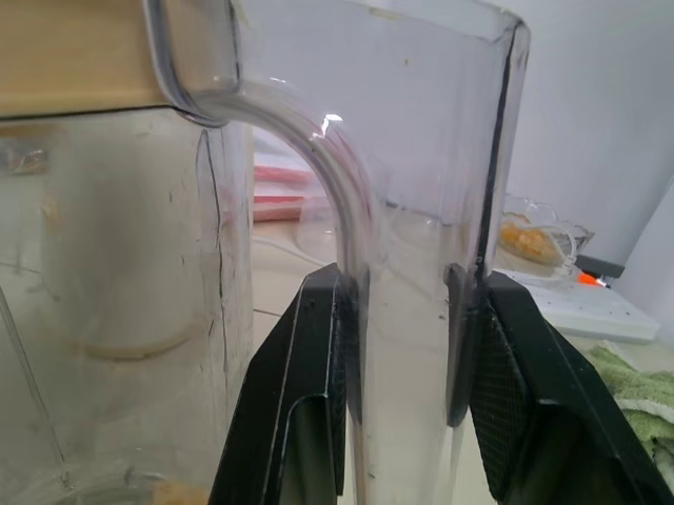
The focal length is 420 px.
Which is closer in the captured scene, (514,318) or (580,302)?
(514,318)

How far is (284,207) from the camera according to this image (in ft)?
1.61

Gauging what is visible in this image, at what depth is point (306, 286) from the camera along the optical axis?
0.08 meters

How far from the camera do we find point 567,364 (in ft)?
0.20

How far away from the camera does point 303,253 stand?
0.42 m

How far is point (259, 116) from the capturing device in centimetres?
7.0

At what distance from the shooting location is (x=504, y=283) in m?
0.07

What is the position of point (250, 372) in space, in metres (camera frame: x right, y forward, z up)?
(-0.013, 0.063, -0.018)

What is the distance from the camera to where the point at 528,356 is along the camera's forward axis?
0.06 metres

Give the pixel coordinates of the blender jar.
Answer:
[105,316]

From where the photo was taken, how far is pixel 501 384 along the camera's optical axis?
2.56 inches

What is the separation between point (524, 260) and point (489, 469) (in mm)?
557

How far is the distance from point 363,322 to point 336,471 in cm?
2.5

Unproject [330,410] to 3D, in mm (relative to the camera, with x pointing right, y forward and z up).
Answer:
(-1, 62, -24)

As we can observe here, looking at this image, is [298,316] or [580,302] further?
[580,302]

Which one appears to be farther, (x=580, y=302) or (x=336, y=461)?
(x=580, y=302)

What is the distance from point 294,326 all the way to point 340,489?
0.100 ft
